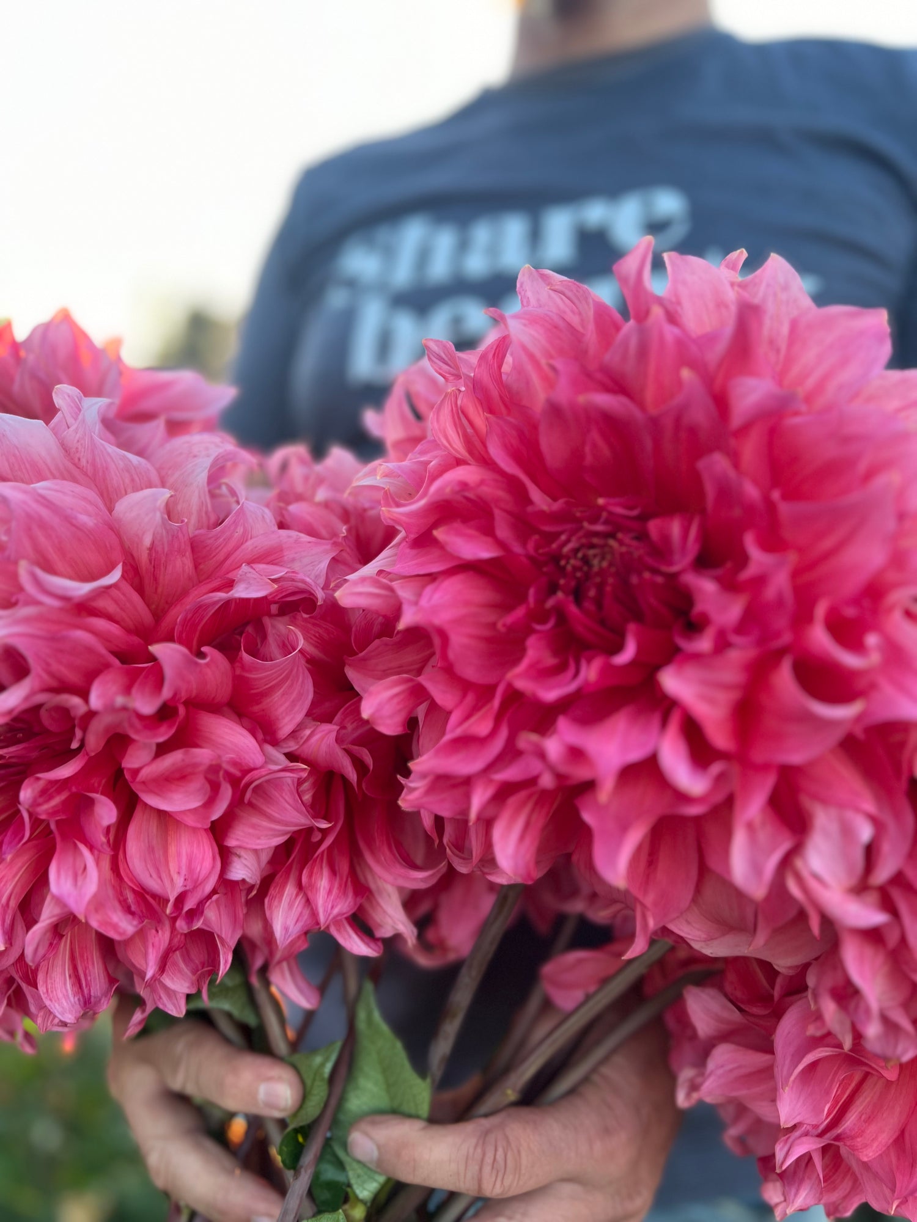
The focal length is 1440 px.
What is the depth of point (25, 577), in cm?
42.4
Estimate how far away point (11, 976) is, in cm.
48.1
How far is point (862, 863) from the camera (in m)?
0.386
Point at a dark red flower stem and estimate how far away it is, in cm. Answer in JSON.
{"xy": [469, 979], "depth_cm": 50.8}
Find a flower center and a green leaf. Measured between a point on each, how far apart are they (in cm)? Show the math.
Flower center: pixel (607, 577), depth ~ 42.7 cm
Green leaf: pixel (375, 1087), depth ~ 52.5 cm
Offset across the image ~ 19.8 cm
Depth offset = 52.5 - 42.7 = 9.8 cm
Distance = sqrt(offset across the image**2 + depth offset**2) = sqrt(19.8**2 + 9.8**2) = 22.1 cm
